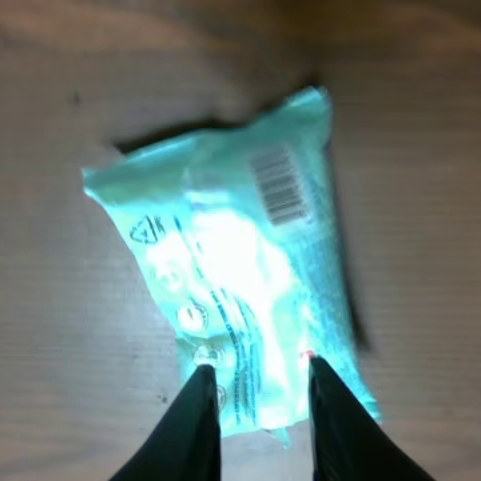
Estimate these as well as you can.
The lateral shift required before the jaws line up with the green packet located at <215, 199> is 1.2cm left.
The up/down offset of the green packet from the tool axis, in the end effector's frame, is 2.3cm up.
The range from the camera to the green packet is 14.4cm.
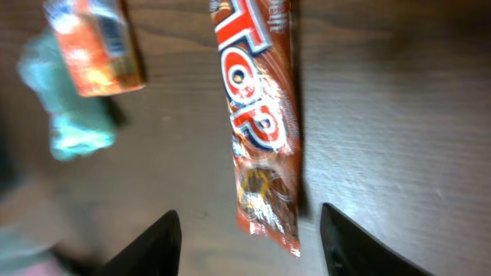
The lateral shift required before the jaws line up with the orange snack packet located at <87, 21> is 10.8cm left.
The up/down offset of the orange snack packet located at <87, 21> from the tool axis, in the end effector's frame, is 7.3cm up.
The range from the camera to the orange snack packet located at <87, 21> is 17.0cm.
